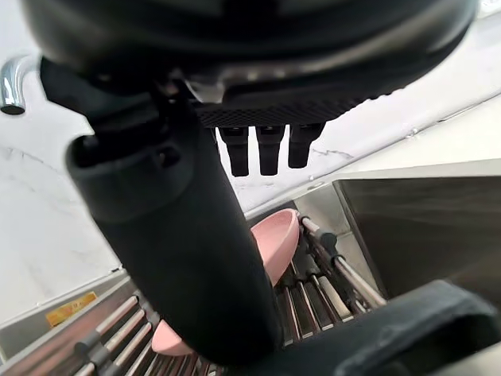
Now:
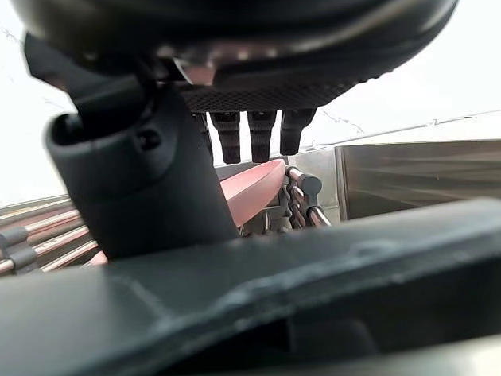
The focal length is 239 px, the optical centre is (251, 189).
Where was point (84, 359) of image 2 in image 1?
out of view
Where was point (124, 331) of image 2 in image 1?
out of view
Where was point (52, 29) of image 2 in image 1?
on the gripper
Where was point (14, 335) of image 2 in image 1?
out of view
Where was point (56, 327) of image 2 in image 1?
out of view
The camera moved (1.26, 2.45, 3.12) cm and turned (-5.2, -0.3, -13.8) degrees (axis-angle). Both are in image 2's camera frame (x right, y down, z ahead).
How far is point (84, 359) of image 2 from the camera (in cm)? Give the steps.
Same point in image 1: out of view, so can't triangulate
Depth by eye ~ 3.6 cm
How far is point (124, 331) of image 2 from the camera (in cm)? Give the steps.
Same point in image 1: out of view, so can't triangulate
Depth by eye ~ 4.0 cm
